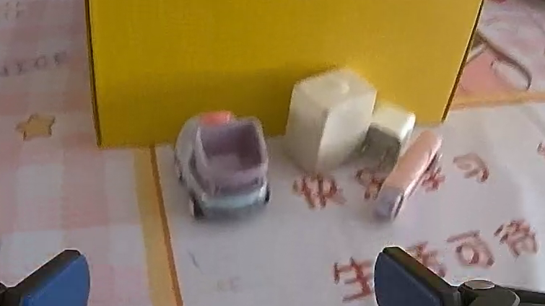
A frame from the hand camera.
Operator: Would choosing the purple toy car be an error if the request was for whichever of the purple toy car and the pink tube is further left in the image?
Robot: no
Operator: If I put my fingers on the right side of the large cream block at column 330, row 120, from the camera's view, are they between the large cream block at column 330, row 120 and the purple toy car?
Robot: no
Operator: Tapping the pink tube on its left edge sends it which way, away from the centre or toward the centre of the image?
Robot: away from the centre
